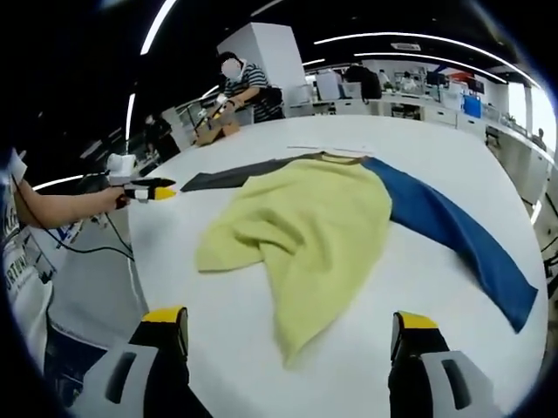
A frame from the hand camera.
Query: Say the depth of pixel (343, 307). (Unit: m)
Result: 0.161
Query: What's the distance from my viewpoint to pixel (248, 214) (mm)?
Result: 315
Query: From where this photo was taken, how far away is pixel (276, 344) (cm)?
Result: 15.0
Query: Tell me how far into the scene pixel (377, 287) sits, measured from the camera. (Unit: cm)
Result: 16.8
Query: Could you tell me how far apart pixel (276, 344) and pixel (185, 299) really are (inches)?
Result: 5.7
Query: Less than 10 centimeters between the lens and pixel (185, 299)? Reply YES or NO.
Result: NO
